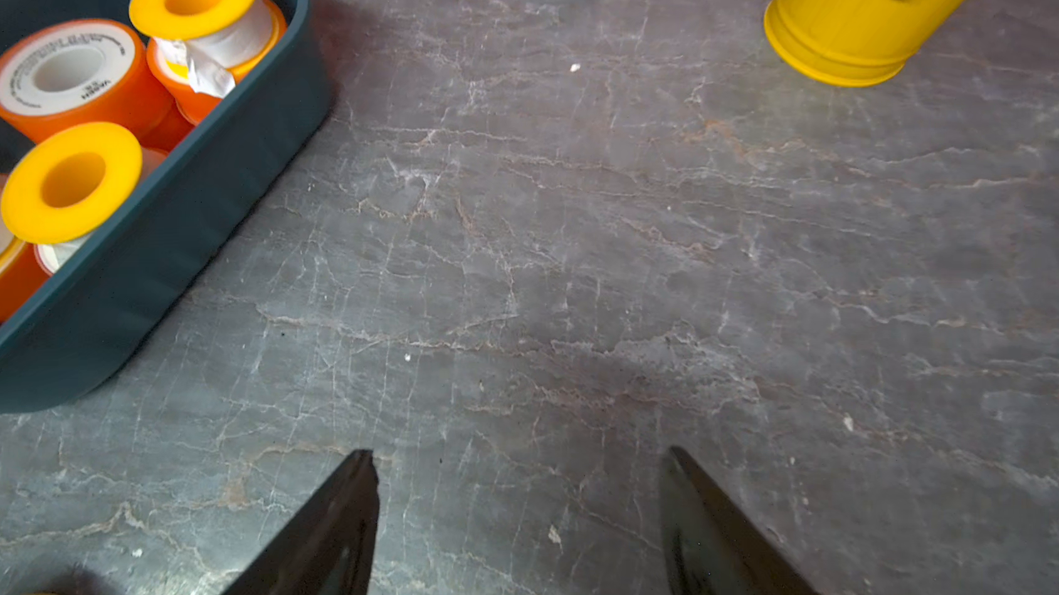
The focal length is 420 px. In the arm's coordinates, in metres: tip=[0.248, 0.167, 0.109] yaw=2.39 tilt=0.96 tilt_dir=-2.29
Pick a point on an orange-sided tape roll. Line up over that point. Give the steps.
Orange-sided tape roll: at (74, 77)
Where the gripper would land: (522, 479)
Gap right in the picture ≈ -0.241 m
Gap up in the picture ≈ 0.176 m
Picture right, in the arm's axes = (cos(yaw), sin(yaw)) = (cos(2.39), sin(2.39)) = (-0.731, 0.683)
Picture up, in the arm's axes = (-sin(yaw), cos(yaw)) = (-0.683, -0.731)
Move = gap right × picture right + gap up × picture up = -0.241 × (-0.731, 0.683) + 0.176 × (-0.683, -0.731) = (0.056, -0.293) m
New position = tip + move = (0.248, 0.167) + (0.056, -0.293) = (0.304, -0.126) m
Length of the move = √(0.056² + (-0.293)²) = 0.298 m
Lined up to begin with (within 0.02 m)? 0.298 ≥ 0.02, so no
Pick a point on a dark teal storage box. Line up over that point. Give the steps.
Dark teal storage box: at (32, 364)
Where the gripper would land: (522, 479)
Gap right in the picture ≈ -0.186 m
Gap up in the picture ≈ 0.035 m
Picture right, in the arm's axes = (cos(yaw), sin(yaw)) = (cos(2.39), sin(2.39)) = (-0.731, 0.683)
Picture up, in the arm's axes = (-sin(yaw), cos(yaw)) = (-0.683, -0.731)
Move = gap right × picture right + gap up × picture up = -0.186 × (-0.731, 0.683) + 0.035 × (-0.683, -0.731) = (0.112, -0.153) m
New position = tip + move = (0.248, 0.167) + (0.112, -0.153) = (0.360, 0.014) m
Length of the move = √(0.112² + (-0.153)²) = 0.190 m
Lined up to begin with (within 0.02 m)? 0.190 ≥ 0.02, so no
